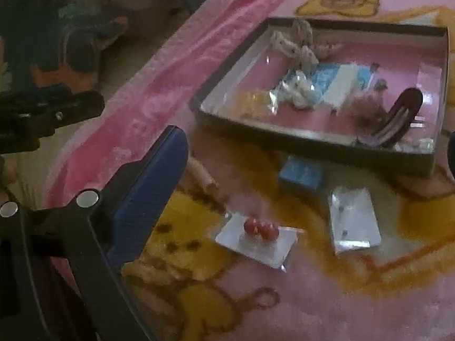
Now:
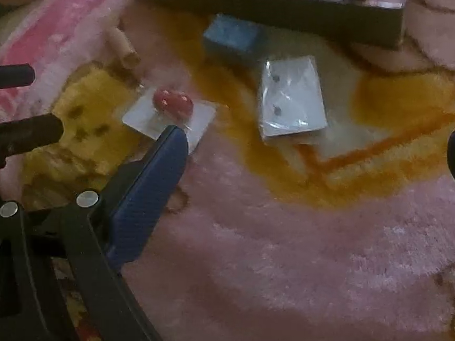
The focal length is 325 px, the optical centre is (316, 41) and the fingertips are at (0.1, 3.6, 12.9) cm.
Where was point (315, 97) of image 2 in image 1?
[371, 221]
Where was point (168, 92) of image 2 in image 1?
[256, 221]
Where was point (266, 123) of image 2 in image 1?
[337, 242]
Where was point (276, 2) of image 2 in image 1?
[334, 148]
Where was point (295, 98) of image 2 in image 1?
[356, 223]
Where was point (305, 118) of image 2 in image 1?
[365, 237]
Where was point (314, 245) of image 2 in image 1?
[375, 321]
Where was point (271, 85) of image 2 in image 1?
[338, 214]
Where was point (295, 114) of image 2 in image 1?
[358, 235]
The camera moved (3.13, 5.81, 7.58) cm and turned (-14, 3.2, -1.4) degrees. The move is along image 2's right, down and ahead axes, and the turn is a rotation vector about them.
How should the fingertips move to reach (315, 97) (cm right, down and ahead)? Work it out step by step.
Same point in image 1: (371, 221)
Lens distortion: too large to triangulate
Depth by eye ≈ 21.0 cm
Right of the camera = (x - centre x) · depth / focal length = (315 - 316) · 21.0 / 325 = -0.1 cm
Down from the camera = (y - centre y) · depth / focal length = (97 - 41) · 21.0 / 325 = 3.6 cm
Offset = (right, down, depth) - fingertips = (-0.1, 3.6, 21.0) - (0.1, 3.6, 12.9) = (-0.2, 0.0, 8.1) cm
Between the fingers? no
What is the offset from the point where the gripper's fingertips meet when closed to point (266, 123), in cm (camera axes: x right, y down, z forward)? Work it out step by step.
Same point in image 1: (337, 242)
Lens distortion: too large to triangulate
Depth by eye ≈ 19.9 cm
Right of the camera ≈ -3.2 cm
Down from the camera ≈ 5.2 cm
Offset = (right, down, depth) - fingertips = (-3.2, 5.2, 19.9) - (0.1, 3.6, 12.9) = (-3.3, 1.6, 7.0) cm
Between the fingers? no
